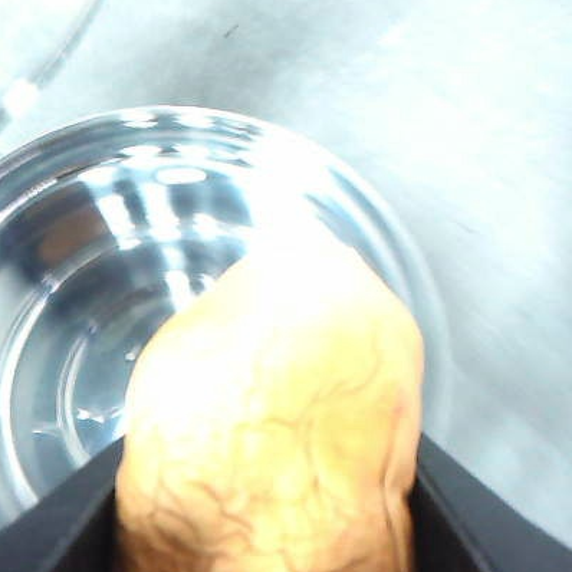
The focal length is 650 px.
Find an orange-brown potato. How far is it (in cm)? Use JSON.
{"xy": [265, 482], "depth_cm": 8.8}
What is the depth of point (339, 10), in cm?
50.3
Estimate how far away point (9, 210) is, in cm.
31.7
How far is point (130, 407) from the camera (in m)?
0.101
